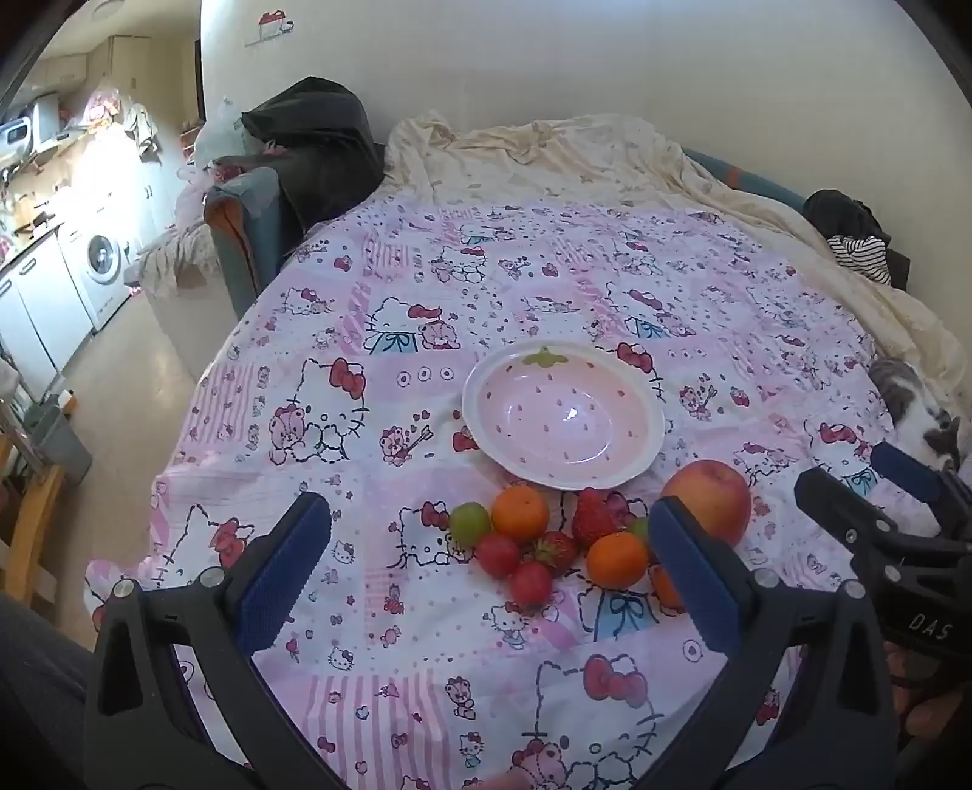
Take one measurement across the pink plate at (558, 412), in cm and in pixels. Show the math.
True size: about 19.8 cm
Edges: (464, 384), (662, 443)
Apparent size = sqrt((662 - 464)^2 + (443 - 384)^2) = 207 px
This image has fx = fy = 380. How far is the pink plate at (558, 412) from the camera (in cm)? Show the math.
Depth = focal length * true size / apparent size = 380 * 19.8 / 207 = 36.3 cm
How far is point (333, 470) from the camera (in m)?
0.28
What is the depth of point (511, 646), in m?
0.19
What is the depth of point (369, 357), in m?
0.38
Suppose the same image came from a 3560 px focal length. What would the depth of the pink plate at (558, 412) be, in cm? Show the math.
Depth = focal length * true size / apparent size = 3560 * 19.8 / 207 = 340.5 cm
